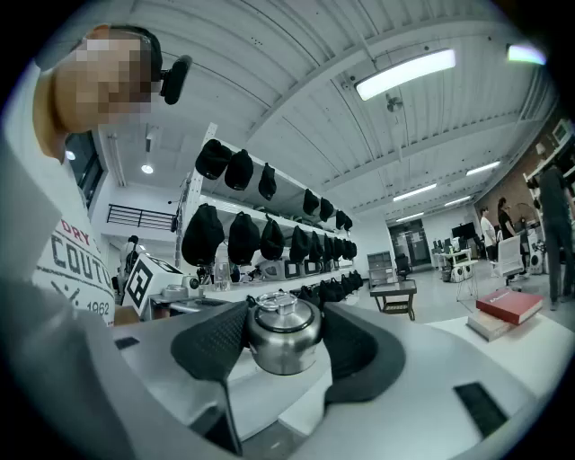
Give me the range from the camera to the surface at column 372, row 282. 454.1 centimeters
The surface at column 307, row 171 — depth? 249.7 centimeters
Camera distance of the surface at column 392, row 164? 205.2 centimeters
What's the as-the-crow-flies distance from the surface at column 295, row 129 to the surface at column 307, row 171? 95.5 centimeters
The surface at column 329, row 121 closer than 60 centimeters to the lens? no
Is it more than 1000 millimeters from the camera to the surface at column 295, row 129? yes
